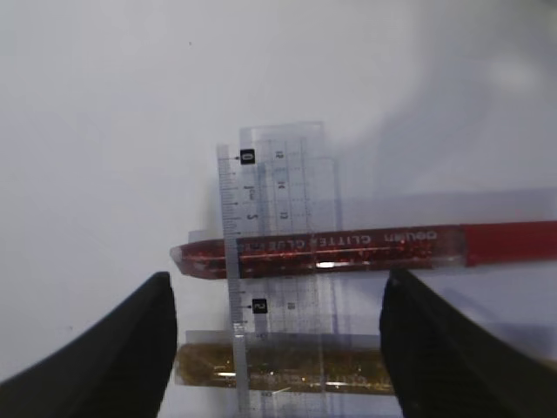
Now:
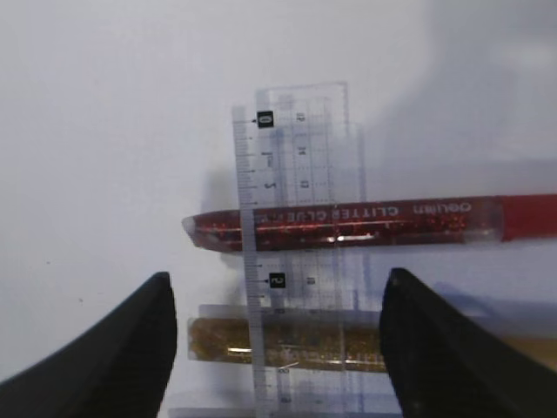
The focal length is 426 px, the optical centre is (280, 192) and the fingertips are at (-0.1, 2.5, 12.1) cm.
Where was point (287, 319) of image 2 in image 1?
[269, 343]
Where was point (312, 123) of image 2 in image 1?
[290, 159]
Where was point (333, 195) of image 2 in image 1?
[311, 225]
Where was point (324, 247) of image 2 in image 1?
[303, 274]
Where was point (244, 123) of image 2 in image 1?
[228, 159]
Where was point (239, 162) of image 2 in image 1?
[224, 195]
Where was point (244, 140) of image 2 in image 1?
[228, 175]
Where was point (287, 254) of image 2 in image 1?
[269, 281]
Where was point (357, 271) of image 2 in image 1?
[334, 296]
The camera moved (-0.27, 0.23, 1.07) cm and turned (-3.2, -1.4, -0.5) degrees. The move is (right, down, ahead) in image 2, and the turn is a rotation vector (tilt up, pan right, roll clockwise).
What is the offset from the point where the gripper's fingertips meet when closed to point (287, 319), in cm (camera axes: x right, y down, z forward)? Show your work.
Same point in image 1: (269, 343)
Lens distortion: small
With the camera's turn undone = (269, 343) rotated by (3.2, 1.4, 0.5) degrees = (278, 317)
Shift in x = 278 - 287 = -9 px, too small to triangulate
Estimated depth: about 14.2 cm
Right of the camera = (x - centre x) * depth / focal length = (287 - 280) * 14.2 / 426 = 0.2 cm
Down from the camera = (y - centre y) * depth / focal length = (319 - 192) * 14.2 / 426 = 4.2 cm
From the fingertips = (right, down, depth) - fingertips = (0.2, 4.2, 14.2) - (-0.1, 2.5, 12.1) = (0.3, 1.7, 2.1) cm
Between the fingers? no
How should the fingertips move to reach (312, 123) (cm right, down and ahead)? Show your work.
Same point in image 1: (290, 159)
Lens distortion: small
With the camera's turn undone = (290, 159) rotated by (3.2, 1.4, 0.5) degrees = (301, 135)
Shift in y = 135 - 123 = 12 px
Pixels from centre = 135 - 192 = -57 px
Depth = (focal length * move down - pixels from centre * move ahead) / shift = (426 * 0.23 - (-57) * 1.07) / 12 = (97.98 - (-60.99)) / 12 = 158.97 / 12 = 13.2 cm
Right of the camera = (x - centre x) * depth / focal length = (312 - 280) * 13.2 / 426 = 1.0 cm
Down from the camera = (y - centre y) * depth / focal length = (123 - 192) * 13.2 / 426 = -2.1 cm
From the fingertips = (right, down, depth) - fingertips = (1.0, -2.1, 13.2) - (-0.1, 2.5, 12.1) = (1.1, -4.6, 1.1) cm
Between the fingers? no
